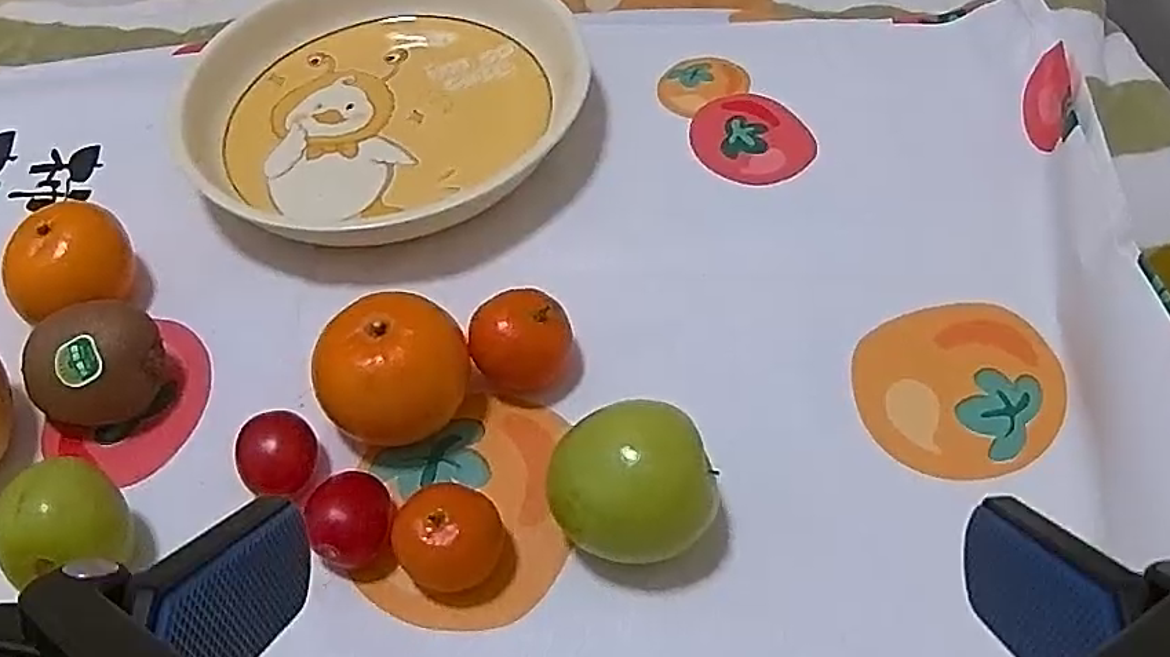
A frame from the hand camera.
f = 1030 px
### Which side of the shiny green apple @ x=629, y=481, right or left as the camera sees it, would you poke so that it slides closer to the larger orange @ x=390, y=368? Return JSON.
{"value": "right"}

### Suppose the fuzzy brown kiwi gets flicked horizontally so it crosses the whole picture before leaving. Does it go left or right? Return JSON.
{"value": "right"}

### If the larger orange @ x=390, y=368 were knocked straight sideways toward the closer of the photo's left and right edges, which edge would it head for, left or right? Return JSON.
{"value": "left"}

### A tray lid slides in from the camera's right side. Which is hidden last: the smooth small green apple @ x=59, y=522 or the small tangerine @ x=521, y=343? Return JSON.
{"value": "the smooth small green apple"}

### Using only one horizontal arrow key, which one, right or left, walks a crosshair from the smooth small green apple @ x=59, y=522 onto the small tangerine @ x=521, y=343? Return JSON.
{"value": "right"}

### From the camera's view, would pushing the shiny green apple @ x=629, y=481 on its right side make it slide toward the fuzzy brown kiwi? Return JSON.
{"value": "yes"}

